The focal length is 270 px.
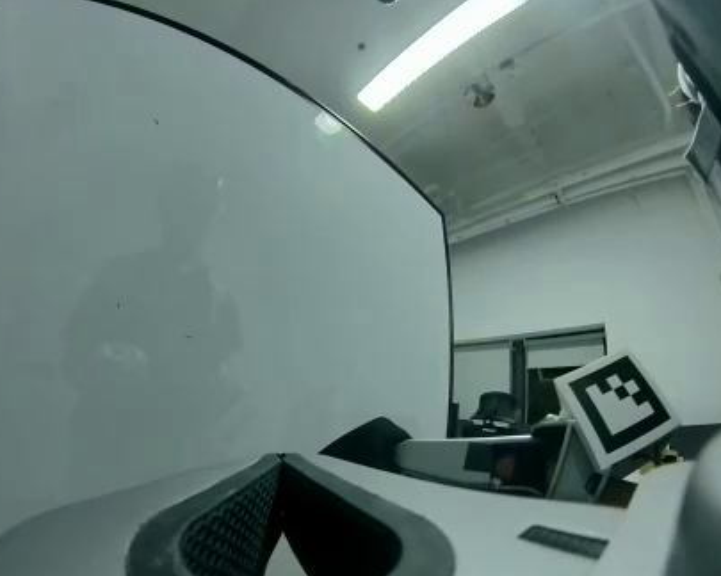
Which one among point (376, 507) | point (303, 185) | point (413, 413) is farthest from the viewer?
point (413, 413)

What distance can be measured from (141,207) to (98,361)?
0.15 metres

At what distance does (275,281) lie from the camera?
299 millimetres

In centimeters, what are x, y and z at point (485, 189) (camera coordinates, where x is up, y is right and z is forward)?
(100.7, 129.6, 274.3)

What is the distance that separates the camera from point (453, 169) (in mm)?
2580

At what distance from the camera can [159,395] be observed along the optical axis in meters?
0.17

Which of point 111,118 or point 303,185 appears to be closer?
point 111,118

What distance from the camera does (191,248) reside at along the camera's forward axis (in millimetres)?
230

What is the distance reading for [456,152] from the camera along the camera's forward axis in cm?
241.7

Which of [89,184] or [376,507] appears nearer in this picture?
[376,507]

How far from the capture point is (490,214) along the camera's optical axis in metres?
2.84

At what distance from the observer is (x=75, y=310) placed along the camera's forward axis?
137mm

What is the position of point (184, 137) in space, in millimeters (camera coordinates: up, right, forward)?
(183, -190, 248)

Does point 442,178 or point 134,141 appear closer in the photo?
point 134,141

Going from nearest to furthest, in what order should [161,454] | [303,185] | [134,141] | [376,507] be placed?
[376,507] → [161,454] → [134,141] → [303,185]

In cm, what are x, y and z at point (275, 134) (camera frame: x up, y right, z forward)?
(22.9, -11.2, 35.7)

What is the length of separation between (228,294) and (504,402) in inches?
54.65

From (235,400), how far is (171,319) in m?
0.10

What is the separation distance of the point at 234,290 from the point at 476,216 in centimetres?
310.9

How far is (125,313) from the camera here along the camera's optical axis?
169 millimetres

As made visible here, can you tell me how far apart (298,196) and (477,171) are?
273.2 cm

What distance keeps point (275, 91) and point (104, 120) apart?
276 mm

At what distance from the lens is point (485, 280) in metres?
2.83
